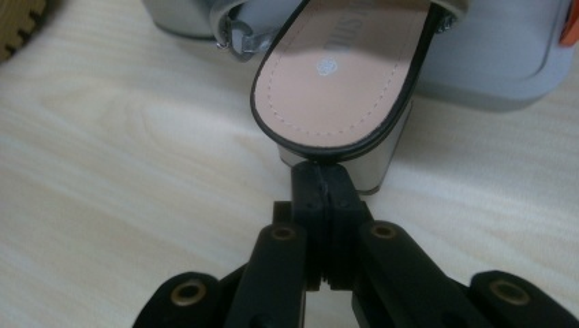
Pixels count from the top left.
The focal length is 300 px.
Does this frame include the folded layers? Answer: No
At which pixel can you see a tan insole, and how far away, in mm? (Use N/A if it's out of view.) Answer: column 342, row 75, 93 mm
